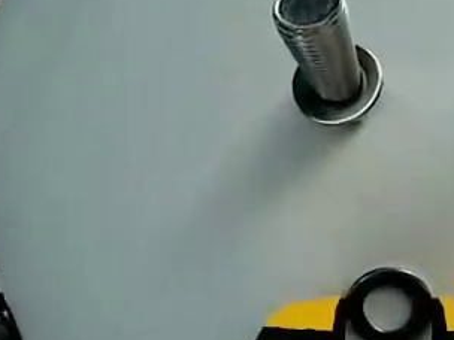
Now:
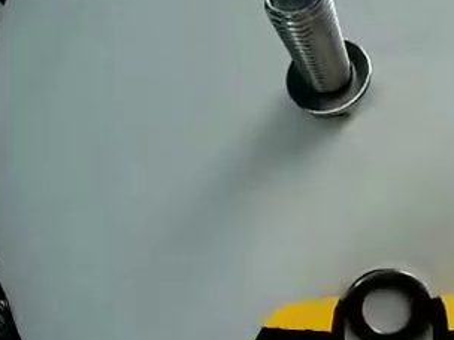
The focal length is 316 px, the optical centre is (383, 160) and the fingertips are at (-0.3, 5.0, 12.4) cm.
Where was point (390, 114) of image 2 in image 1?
[400, 118]
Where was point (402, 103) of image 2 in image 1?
[411, 107]
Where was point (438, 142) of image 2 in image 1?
[450, 148]
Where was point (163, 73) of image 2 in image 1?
[159, 79]
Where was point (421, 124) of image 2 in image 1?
[433, 130]
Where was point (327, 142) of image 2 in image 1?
[336, 149]
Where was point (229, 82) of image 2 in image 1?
[229, 88]
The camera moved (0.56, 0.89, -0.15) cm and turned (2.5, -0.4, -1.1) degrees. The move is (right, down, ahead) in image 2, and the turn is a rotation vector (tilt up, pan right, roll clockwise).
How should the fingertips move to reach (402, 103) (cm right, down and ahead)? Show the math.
In image 1: (411, 107)
Lens distortion: small
Without the rotation = (411, 107) rotated by (-2.5, 0.4, 1.1) degrees = (414, 122)
Disparity in y = 122 - 103 = 19 px
Pixels from centre = 122 - 160 = -38 px
Depth = (focal length · move down - pixels from centre · move ahead) / disparity = (316 · 0.89 - (-38) · (-0.15)) / 19 = (281.24 - 5.7) / 19 = 275.54 / 19 = 14.5 cm
Right of the camera = (x - centre x) · depth / focal length = (402 - 383) · 14.5 / 316 = 0.9 cm
Down from the camera = (y - centre y) · depth / focal length = (103 - 160) · 14.5 / 316 = -2.6 cm
From the fingertips = (right, down, depth) - fingertips = (0.9, -2.6, 14.5) - (-0.3, 5.0, 12.4) = (1.2, -7.6, 2.1) cm
Between the fingers? no
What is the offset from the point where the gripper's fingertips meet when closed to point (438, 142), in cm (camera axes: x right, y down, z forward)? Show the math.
In image 1: (450, 148)
Lens distortion: small
Without the rotation = (450, 148) rotated by (-2.5, 0.4, 1.1) degrees = (452, 163)
Disparity in y = 163 - 142 = 21 px
Pixels from centre = 163 - 160 = 3 px
Depth = (focal length · move down - pixels from centre · move ahead) / disparity = (316 · 0.89 - 3 · (-0.15)) / 21 = (281.24 - (-0.45)) / 21 = 281.69 / 21 = 13.4 cm
Right of the camera = (x - centre x) · depth / focal length = (438 - 383) · 13.4 / 316 = 2.3 cm
Down from the camera = (y - centre y) · depth / focal length = (142 - 160) · 13.4 / 316 = -0.8 cm
From the fingertips = (right, down, depth) - fingertips = (2.3, -0.8, 13.4) - (-0.3, 5.0, 12.4) = (2.6, -5.8, 1.0) cm
Between the fingers? no
